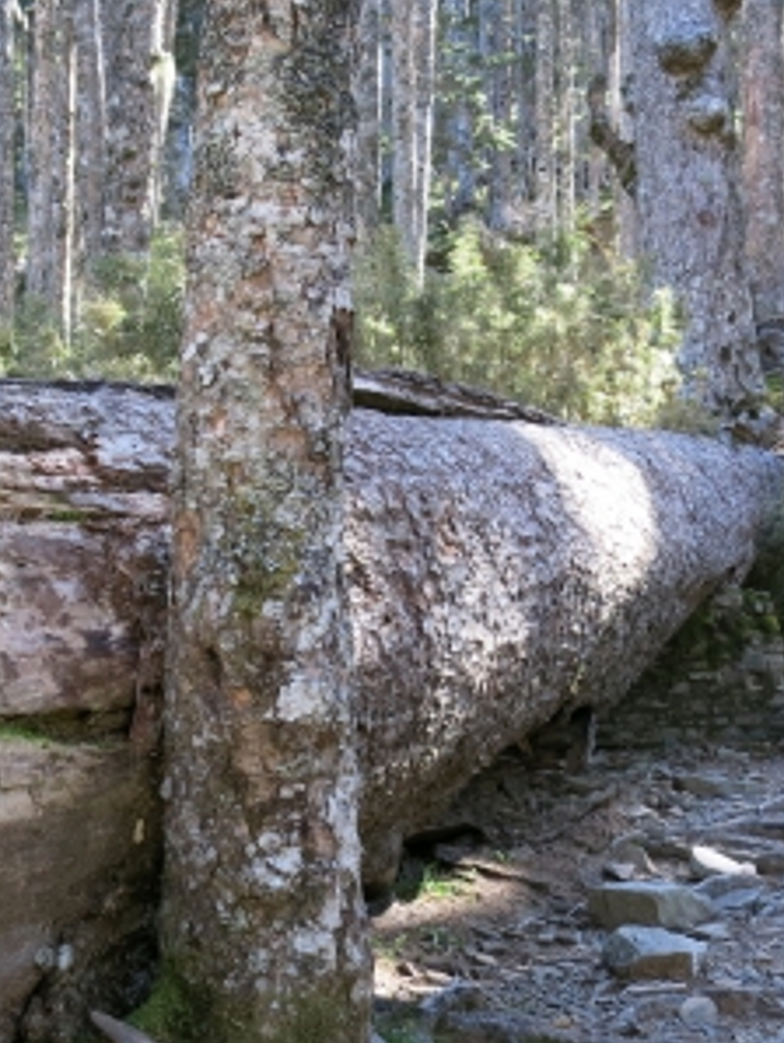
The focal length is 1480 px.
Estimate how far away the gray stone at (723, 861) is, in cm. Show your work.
Endpoints: (689, 855), (756, 871)
Actual span ≈ 25.7 cm
Span in pixels = √((756 - 689)² + (871 - 855)²) = 69 px
Distance = focal length · actual span / span in pixels = 1480 · 25.7 / 69 = 551.2 cm
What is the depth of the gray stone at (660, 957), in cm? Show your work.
Endpoints: (602, 951), (707, 951)
Actual span ≈ 31.8 cm
Span in pixels = 707 - 602 = 105 px
Distance = focal length · actual span / span in pixels = 1480 · 31.8 / 105 = 448.2 cm
